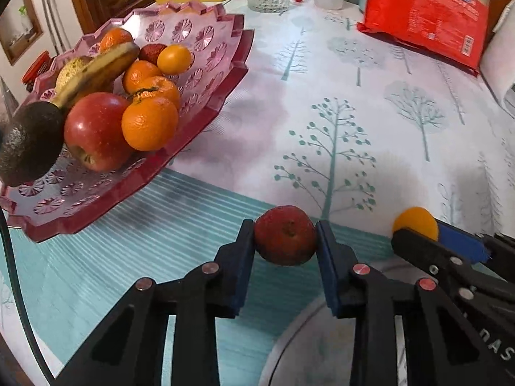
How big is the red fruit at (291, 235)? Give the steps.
Physical size ≈ 3.2 cm
Edges: (254, 237), (316, 234)
Apparent size = √((316 - 254)² + (237 - 234)²) = 62 px
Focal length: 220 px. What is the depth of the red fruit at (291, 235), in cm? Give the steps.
Distance = focal length · physical size / apparent size = 220 · 3.2 / 62 = 11.4 cm
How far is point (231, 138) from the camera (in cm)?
18.3
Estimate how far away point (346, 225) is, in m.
0.156
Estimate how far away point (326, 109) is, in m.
0.209
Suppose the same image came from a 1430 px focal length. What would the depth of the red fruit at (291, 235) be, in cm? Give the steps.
Distance = focal length · physical size / apparent size = 1430 · 3.2 / 62 = 73.8 cm
